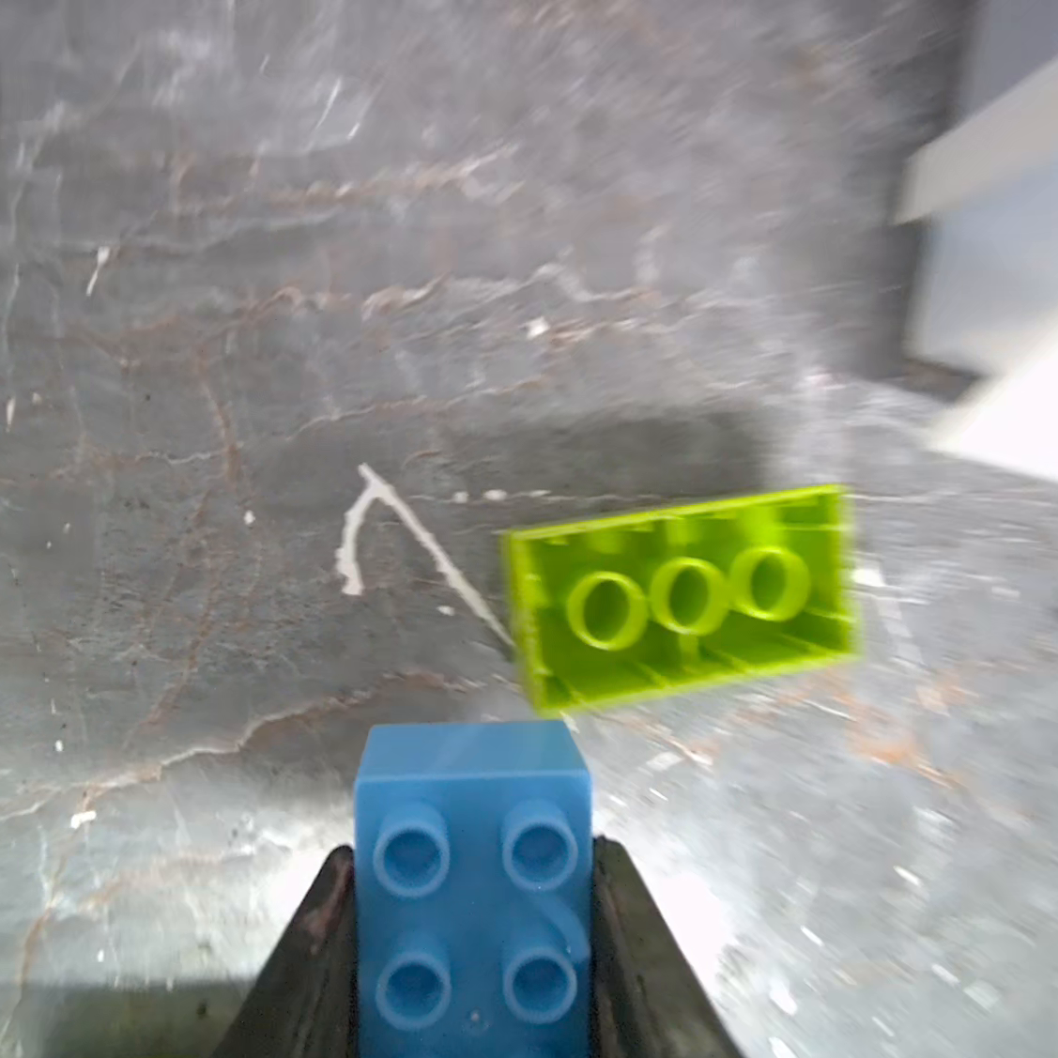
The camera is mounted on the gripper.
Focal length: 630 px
<question>If a robot mixed up left and right and fetched what it thought was the left one of the lime green studded plastic brick located at <690, 596> and the blue brick located at <471, 795> in this image, which would it bring, the lime green studded plastic brick located at <690, 596> or the blue brick located at <471, 795>? Format: JSON</question>
<answer>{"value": "the lime green studded plastic brick"}</answer>
<question>To line the lime green studded plastic brick located at <690, 596> up horizontally with the blue brick located at <471, 795> in the image, which way should it not slide, right or left? Format: JSON</question>
<answer>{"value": "right"}</answer>
<question>Assuming the lime green studded plastic brick located at <690, 596> and the blue brick located at <471, 795> were identical in real size, which would cover more pixels, the lime green studded plastic brick located at <690, 596> or the blue brick located at <471, 795>? Format: JSON</question>
<answer>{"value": "the blue brick"}</answer>
